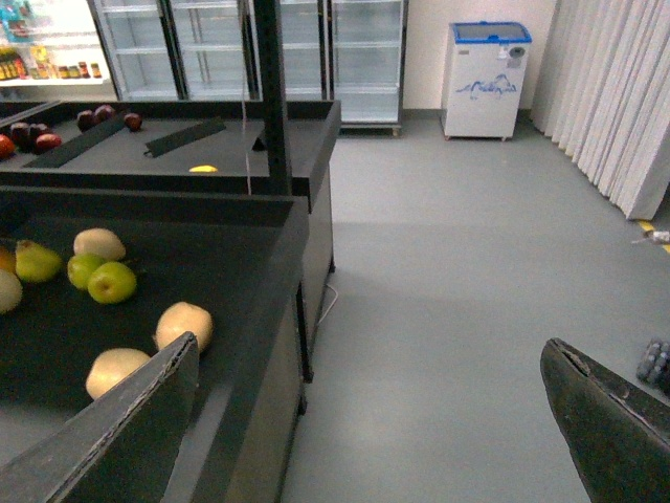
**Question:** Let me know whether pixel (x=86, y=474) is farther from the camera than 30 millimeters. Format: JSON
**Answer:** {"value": true}

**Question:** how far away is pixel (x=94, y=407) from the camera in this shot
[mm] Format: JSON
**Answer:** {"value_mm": 71}

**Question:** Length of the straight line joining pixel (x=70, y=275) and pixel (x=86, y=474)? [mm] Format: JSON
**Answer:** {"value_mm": 826}

